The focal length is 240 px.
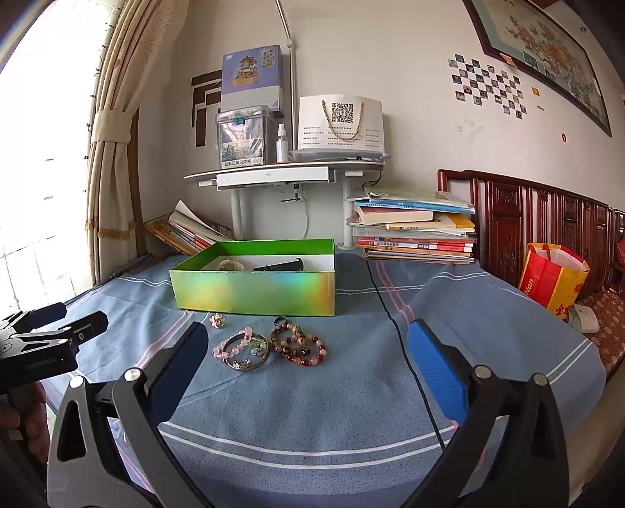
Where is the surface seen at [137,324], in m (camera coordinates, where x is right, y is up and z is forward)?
(-0.290, -0.119, 0.319)

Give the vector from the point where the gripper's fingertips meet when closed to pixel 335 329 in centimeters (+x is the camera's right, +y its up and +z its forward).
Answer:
(3.6, -6.8, 19.4)

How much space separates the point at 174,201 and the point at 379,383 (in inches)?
34.84

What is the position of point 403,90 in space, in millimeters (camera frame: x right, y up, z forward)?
(323, 563, 638)

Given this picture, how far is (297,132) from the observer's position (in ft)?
2.221

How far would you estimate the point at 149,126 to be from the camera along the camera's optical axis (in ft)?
1.998

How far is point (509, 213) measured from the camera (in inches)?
26.84

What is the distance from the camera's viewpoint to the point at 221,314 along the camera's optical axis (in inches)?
14.49

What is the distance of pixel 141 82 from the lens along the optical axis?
427mm

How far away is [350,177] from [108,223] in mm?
697

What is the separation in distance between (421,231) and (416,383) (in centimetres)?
38.8

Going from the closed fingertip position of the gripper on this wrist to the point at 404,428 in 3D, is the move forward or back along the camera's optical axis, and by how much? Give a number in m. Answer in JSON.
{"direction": "forward", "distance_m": 0.027}

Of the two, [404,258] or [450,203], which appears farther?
[404,258]

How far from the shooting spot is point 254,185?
0.518 m

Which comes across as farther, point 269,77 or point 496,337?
point 269,77

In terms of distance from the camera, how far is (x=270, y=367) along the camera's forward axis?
0.822 ft

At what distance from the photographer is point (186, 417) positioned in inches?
6.63

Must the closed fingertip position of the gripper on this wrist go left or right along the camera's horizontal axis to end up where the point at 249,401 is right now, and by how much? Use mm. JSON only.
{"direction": "left", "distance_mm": 60}

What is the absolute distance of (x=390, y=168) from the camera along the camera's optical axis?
28.27 inches

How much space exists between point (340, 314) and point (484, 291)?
0.295 m

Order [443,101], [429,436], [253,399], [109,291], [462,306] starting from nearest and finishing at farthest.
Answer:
[429,436], [253,399], [462,306], [109,291], [443,101]

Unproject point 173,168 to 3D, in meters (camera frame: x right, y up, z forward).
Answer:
(-0.510, 0.322, 0.759)

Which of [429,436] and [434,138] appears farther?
[434,138]

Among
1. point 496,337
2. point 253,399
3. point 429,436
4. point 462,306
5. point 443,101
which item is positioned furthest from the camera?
point 443,101

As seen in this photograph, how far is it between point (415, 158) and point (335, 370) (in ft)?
2.351

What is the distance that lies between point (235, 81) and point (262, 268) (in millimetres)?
600

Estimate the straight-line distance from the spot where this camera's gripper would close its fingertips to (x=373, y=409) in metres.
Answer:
0.134
